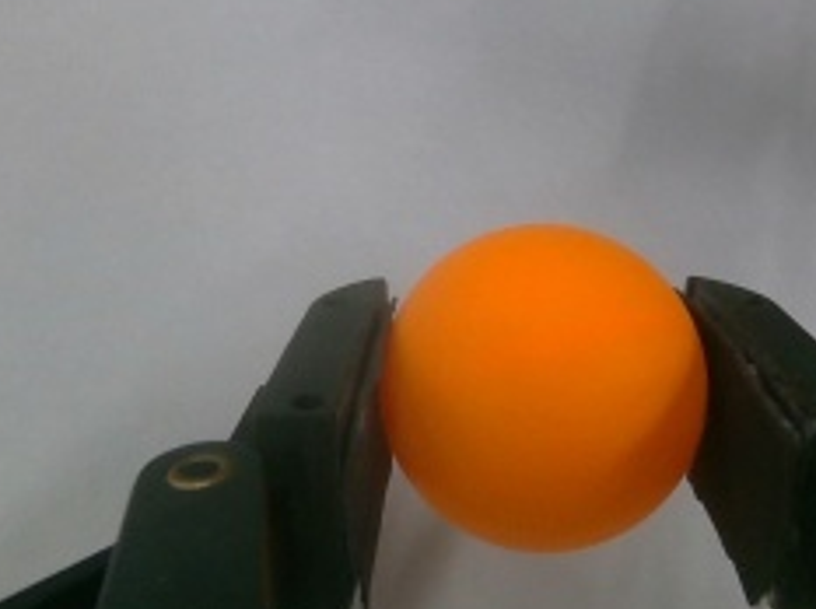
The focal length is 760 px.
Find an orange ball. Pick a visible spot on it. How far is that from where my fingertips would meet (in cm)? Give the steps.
Where the fingertips would meet: at (527, 344), depth: about 11.4 cm
Orange ball: at (548, 376), depth: about 6.9 cm
Ahead = object depth - fingertip depth = 6.9 - 11.4 = -4.5 cm
Right of the fingertips: about -0.2 cm
Down from the fingertips: about 0.0 cm
Total distance = sqrt(ahead^2 + right^2 + down^2) = sqrt((-4.5)^2 + (-0.2)^2 + 0.0^2) = 4.5 cm
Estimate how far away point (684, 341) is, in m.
0.08
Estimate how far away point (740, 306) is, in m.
0.09
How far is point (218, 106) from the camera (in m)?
0.18
